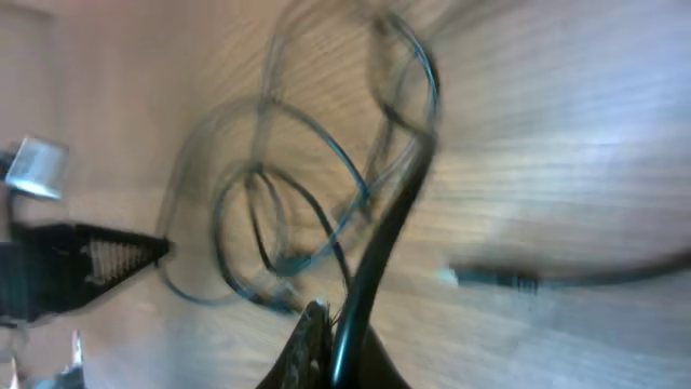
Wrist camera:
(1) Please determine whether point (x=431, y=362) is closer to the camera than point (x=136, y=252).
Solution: yes
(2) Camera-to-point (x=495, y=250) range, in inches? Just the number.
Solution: 7.0
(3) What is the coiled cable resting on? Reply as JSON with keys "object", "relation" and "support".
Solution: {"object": "coiled cable", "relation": "on", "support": "wood-look surface"}
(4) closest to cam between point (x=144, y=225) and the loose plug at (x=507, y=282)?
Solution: loose plug at (x=507, y=282)
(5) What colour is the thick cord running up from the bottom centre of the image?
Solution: black
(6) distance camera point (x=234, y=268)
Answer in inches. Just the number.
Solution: 13.2
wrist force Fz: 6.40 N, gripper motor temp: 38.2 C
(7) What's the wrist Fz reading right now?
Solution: 6.40 N
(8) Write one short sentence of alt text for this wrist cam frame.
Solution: A blurry close-up of tangled cables on a wood-look surface.
